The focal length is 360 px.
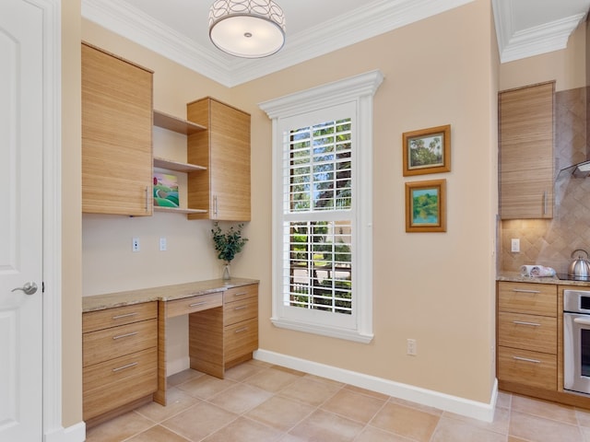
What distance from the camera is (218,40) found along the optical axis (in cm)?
215

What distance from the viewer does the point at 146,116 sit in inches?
108

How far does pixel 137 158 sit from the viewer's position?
106 inches

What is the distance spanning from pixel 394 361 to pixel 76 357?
7.32ft

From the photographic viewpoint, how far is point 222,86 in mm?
3859

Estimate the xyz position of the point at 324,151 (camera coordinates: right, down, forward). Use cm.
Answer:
(26, -61, 317)

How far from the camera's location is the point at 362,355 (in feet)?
9.80

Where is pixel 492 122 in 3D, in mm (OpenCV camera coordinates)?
(1415, -703, 2568)

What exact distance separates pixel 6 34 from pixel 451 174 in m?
2.86

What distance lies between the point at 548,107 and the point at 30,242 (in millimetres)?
3958

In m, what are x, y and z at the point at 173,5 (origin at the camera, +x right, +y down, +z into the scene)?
(-0.97, -1.73, 2.88)

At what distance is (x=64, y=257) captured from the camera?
2.12 m

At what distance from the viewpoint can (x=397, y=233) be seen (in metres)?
2.84

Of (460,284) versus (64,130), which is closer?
(64,130)

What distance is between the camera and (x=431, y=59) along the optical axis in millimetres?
2738

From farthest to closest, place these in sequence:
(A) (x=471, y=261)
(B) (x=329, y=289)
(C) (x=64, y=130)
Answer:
(B) (x=329, y=289), (A) (x=471, y=261), (C) (x=64, y=130)

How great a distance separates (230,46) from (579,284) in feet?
9.76

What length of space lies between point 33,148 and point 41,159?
0.07 m

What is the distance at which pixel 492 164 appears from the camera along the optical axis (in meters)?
2.61

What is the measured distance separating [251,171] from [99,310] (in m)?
1.95

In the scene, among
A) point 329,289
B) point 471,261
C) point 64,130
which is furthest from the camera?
point 329,289

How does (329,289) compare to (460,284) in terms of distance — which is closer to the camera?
(460,284)

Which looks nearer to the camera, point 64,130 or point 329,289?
point 64,130
